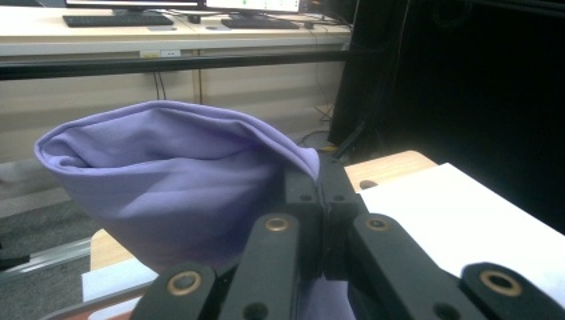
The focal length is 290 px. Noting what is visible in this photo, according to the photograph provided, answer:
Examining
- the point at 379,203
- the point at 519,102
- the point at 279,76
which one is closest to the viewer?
the point at 379,203

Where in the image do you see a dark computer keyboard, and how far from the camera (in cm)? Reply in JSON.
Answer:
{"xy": [109, 20], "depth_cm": 126.7}

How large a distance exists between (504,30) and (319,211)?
4.299ft

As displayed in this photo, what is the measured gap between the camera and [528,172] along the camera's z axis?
3.252 ft

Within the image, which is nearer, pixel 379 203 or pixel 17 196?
pixel 379 203

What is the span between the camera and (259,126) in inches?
3.87

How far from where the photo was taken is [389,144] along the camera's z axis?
1.646m

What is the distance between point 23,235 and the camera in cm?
115.9

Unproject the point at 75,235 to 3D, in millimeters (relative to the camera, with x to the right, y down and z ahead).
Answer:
(-860, 311, 1189)

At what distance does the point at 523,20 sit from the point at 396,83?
611 millimetres

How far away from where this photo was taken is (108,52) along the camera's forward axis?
3.741ft

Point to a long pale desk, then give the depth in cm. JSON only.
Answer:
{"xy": [165, 31], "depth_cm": 125.9}

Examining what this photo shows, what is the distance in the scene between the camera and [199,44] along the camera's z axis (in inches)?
51.30

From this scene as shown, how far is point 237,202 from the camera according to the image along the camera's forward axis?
11.6 centimetres

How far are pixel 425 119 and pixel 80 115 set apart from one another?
1.550 meters

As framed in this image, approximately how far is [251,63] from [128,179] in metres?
1.112

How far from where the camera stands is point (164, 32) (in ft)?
4.077

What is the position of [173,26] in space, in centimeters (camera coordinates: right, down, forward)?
(-51.3, -63.2, 135.5)

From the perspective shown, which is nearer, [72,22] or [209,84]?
[72,22]
